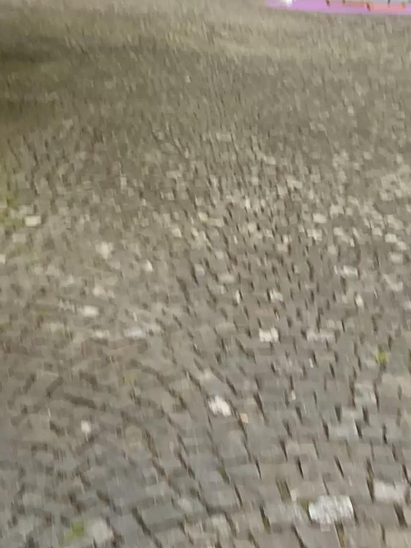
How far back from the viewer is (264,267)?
13.4 ft

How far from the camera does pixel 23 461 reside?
8.24 ft

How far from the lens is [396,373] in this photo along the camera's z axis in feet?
10.1

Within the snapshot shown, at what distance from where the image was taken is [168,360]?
315 centimetres

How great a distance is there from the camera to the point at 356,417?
109 inches

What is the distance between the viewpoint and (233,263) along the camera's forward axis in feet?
13.6

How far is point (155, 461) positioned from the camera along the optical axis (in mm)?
2525

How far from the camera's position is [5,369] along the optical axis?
10.1 ft

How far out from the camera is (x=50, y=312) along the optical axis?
11.6 ft
